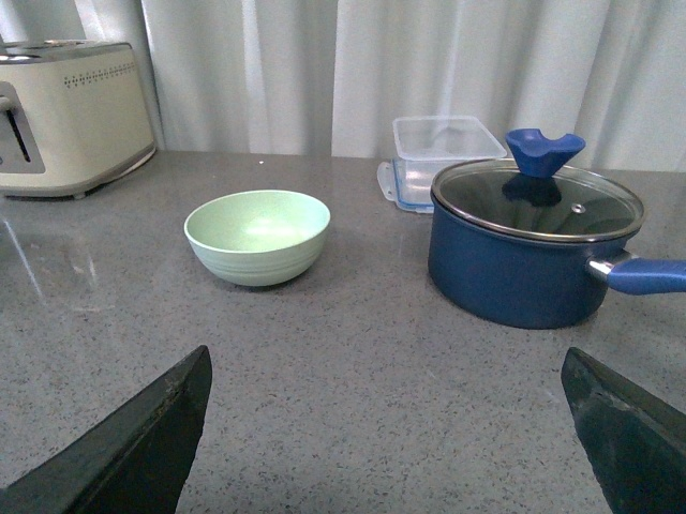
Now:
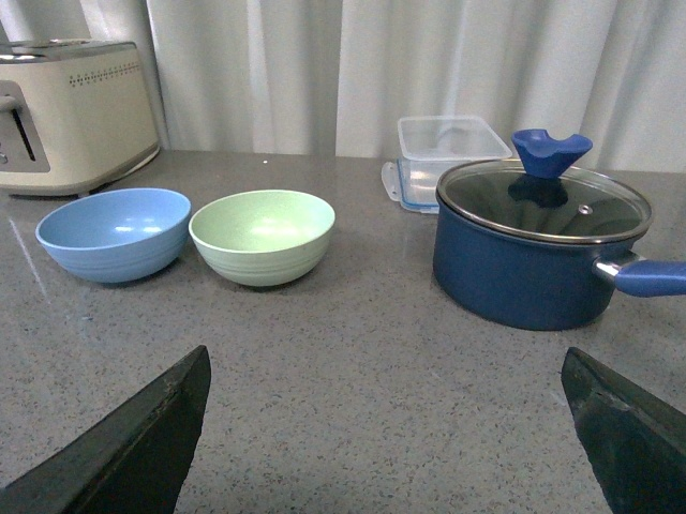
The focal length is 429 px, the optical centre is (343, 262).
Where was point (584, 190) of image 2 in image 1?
[577, 188]
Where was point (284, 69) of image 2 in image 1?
[280, 69]
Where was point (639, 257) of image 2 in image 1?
[632, 255]
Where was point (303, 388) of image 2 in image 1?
[299, 387]
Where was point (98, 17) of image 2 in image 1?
[93, 18]
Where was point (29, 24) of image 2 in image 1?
[24, 24]
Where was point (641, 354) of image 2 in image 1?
[634, 352]
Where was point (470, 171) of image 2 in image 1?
[464, 171]
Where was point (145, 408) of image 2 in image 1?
on the gripper
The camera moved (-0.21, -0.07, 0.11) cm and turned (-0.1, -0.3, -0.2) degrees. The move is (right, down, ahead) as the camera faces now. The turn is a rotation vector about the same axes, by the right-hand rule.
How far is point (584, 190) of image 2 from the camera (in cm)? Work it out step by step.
In image 1: (577, 188)
Lens distortion: small
Corrected for the turn = (577, 188) rotated by (0.1, 0.3, 0.2) degrees = (580, 188)
Parallax in x = 580 - 584 = -4 px, too small to triangulate
Depth by eye ~ 35.0 cm
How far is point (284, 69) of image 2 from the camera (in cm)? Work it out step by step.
In image 1: (280, 69)
Lens distortion: small
Corrected for the turn = (280, 69) rotated by (0.1, 0.3, 0.2) degrees = (283, 68)
Parallax in x = 283 - 284 = -1 px, too small to triangulate
Depth by eye ~ 67.4 cm
